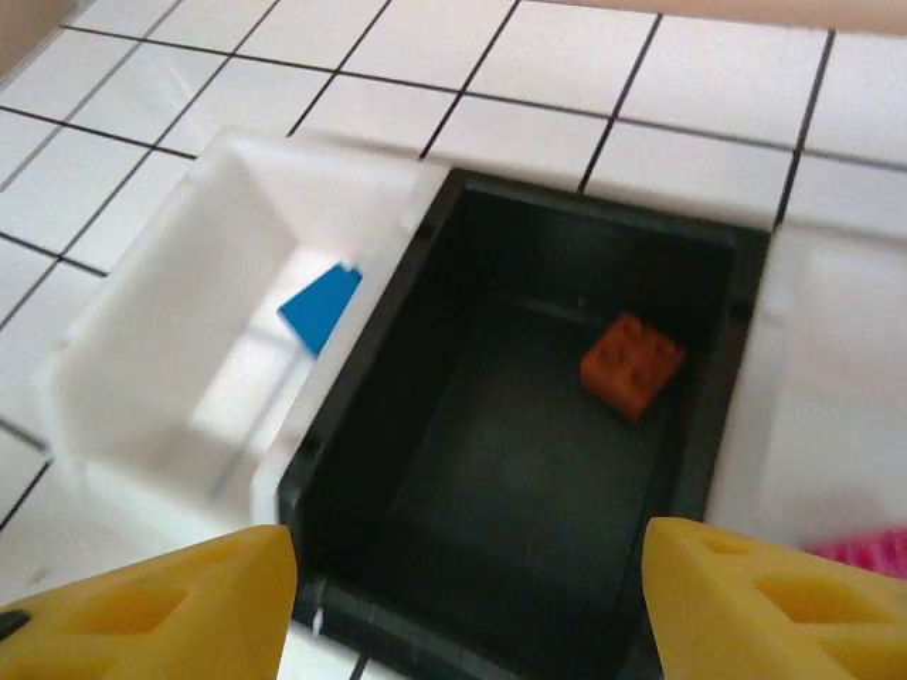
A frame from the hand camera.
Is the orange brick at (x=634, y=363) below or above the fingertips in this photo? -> above
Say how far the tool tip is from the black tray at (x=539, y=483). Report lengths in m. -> 0.149 m
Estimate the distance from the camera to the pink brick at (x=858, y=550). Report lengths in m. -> 0.190 m
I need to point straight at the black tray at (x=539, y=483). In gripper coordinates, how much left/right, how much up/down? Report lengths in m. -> 0.034 m to the right, 0.085 m down
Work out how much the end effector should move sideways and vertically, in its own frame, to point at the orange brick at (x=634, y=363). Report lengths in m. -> 0.072 m to the right, 0.037 m down
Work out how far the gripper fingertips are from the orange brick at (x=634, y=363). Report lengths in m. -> 0.158 m
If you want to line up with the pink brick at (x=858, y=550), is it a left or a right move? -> right
